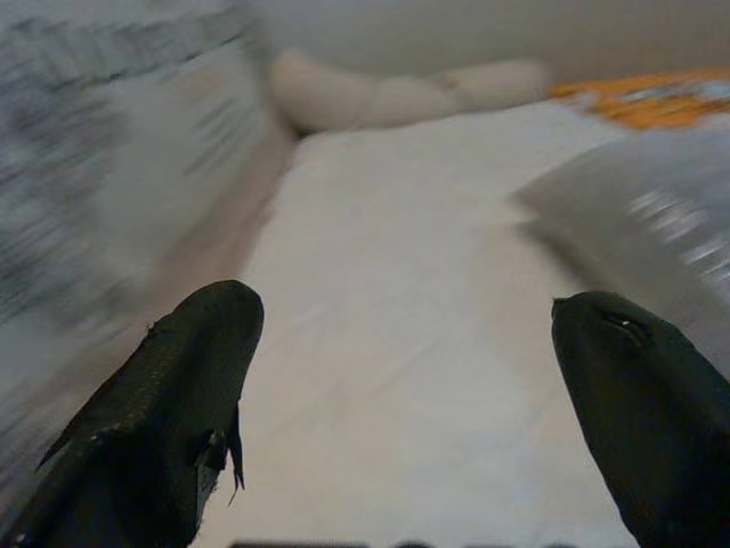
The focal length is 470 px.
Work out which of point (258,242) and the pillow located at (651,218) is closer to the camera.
The pillow located at (651,218).

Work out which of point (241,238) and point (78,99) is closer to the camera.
Point (78,99).

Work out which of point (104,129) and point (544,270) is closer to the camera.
Point (104,129).

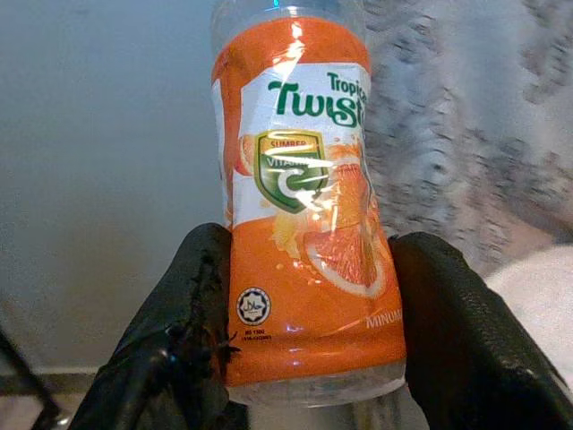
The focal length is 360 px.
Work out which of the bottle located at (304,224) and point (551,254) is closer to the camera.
The bottle located at (304,224).

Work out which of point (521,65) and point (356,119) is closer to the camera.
Point (356,119).

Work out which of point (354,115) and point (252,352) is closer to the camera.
Point (252,352).

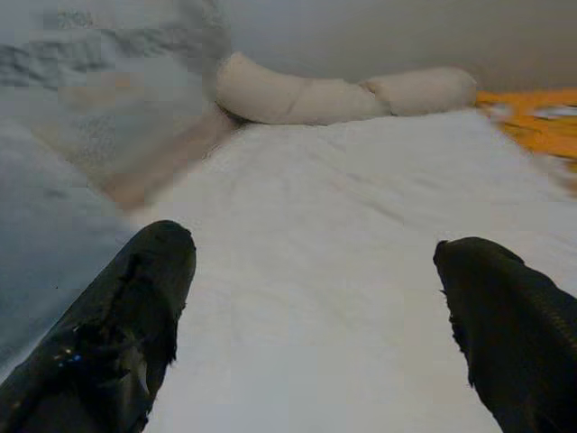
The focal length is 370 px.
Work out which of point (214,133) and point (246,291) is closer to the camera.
Point (246,291).

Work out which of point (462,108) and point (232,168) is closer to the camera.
Point (232,168).

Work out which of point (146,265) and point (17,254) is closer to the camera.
Point (146,265).

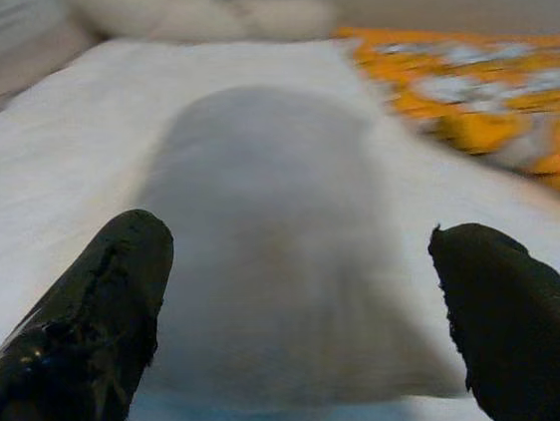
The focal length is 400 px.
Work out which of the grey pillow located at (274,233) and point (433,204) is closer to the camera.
The grey pillow located at (274,233).

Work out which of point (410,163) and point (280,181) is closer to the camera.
Point (280,181).

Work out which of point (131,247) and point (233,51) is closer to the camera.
Point (131,247).

